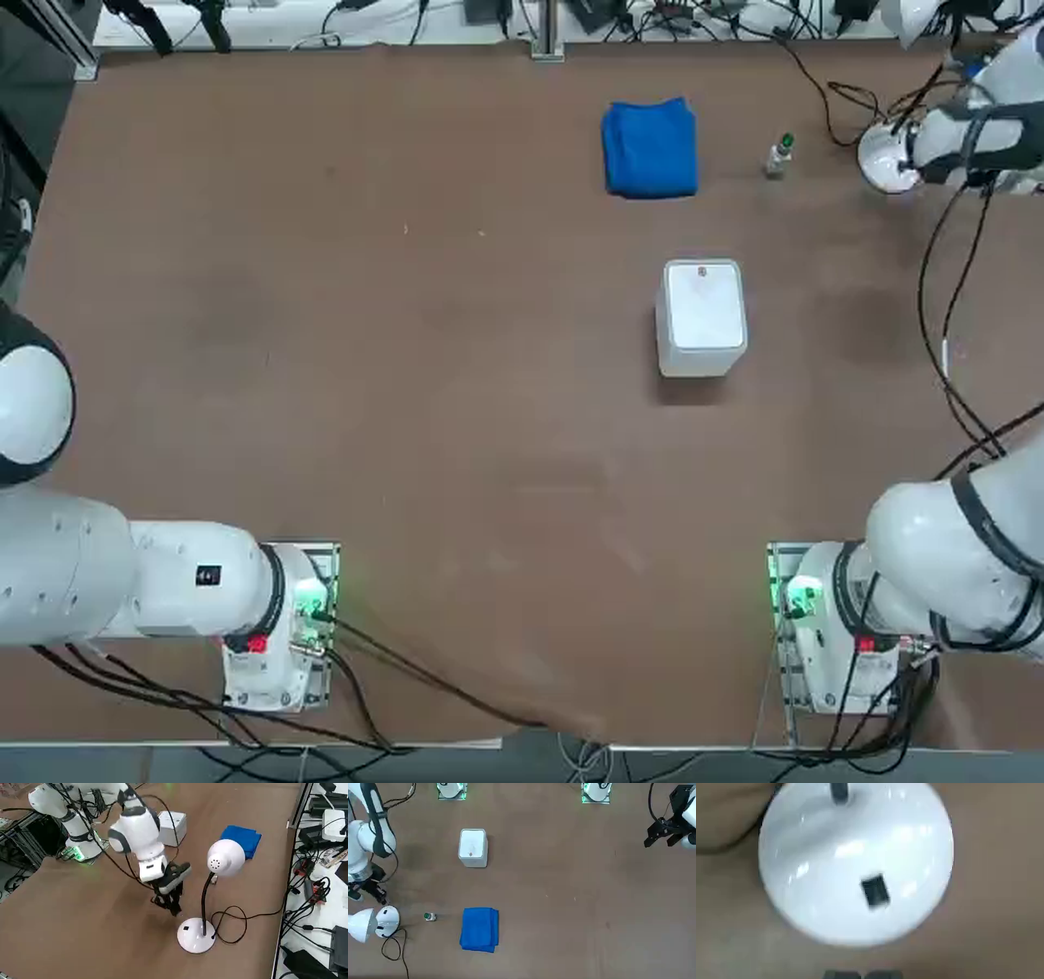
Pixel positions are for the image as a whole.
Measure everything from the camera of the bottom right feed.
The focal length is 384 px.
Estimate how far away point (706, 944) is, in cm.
26.5
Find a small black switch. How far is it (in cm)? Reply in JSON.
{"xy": [876, 890], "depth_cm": 24.7}
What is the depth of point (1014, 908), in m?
0.281
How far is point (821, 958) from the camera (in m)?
0.268
